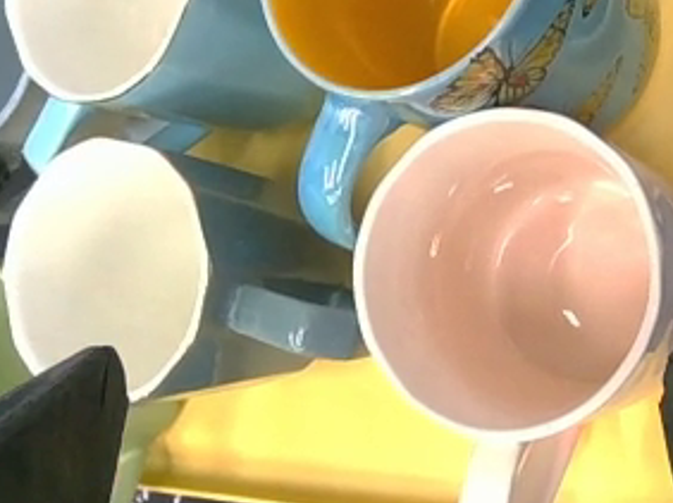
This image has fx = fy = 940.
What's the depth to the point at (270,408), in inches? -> I'd estimate 15.1 in.
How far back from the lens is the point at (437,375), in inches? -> It's about 10.4 in away.
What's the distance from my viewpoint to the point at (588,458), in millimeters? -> Roughly 314 mm from the viewpoint.
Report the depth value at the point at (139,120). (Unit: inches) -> 12.4 in.
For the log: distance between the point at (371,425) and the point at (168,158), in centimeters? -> About 14.0 cm.
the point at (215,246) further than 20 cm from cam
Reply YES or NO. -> YES
